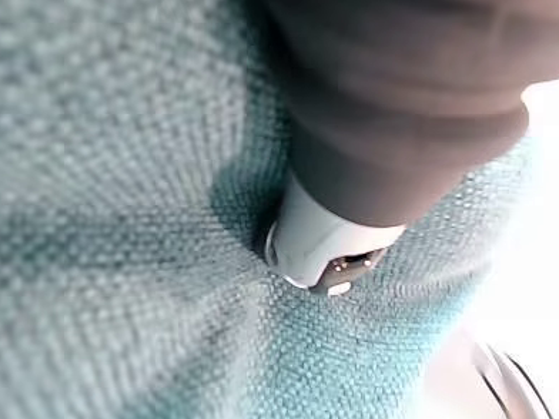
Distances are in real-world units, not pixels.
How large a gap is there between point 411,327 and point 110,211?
0.083 meters

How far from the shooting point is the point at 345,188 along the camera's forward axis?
71 mm

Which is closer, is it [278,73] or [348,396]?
[278,73]

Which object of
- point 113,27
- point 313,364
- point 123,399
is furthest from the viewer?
point 313,364

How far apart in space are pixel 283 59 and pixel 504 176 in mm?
65

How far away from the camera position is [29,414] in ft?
0.209

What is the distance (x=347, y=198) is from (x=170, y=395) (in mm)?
49

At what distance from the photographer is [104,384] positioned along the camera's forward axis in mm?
71

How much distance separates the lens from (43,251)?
0.201 feet

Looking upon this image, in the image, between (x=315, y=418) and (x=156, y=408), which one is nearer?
(x=156, y=408)

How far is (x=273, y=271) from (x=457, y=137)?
0.159ft

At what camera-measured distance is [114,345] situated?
0.232 feet

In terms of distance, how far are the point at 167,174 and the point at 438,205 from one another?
62 millimetres

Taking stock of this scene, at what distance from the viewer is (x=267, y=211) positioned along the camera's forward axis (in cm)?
8.7

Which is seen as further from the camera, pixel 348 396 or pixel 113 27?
pixel 348 396

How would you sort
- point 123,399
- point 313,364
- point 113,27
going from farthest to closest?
point 313,364
point 123,399
point 113,27

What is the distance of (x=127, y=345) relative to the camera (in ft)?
0.237

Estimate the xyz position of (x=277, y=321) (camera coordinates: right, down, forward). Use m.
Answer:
(-0.001, 0.026, 0.100)

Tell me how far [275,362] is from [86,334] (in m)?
0.047

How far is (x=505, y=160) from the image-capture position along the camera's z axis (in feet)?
0.344

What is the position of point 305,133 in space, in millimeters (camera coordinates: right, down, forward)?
(4, -12, 70)

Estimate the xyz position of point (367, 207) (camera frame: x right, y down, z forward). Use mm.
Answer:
(14, 0, 73)

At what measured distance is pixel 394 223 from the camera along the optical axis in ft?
0.246
